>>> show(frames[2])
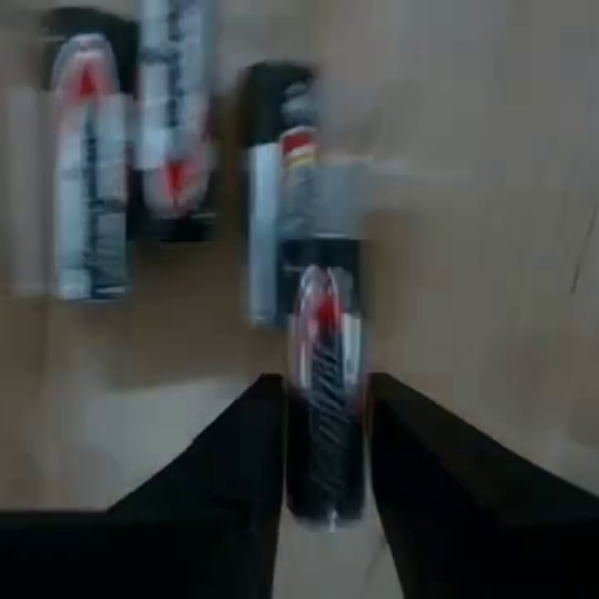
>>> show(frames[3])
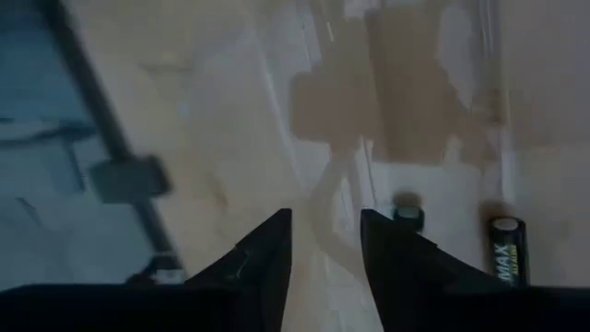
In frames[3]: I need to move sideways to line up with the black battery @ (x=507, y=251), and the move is 7.8 cm to the right.
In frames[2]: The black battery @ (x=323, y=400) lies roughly 1.7 cm from the fingertips.
